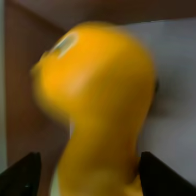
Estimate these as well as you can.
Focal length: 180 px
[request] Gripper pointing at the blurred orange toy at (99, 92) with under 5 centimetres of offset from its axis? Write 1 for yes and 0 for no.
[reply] 1
